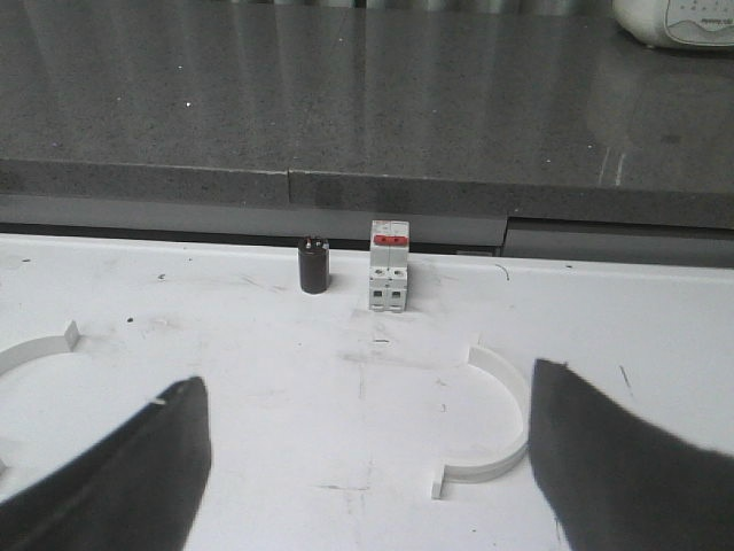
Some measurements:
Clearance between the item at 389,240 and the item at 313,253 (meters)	0.042m
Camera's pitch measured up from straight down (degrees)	50°
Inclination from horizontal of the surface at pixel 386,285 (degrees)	88°
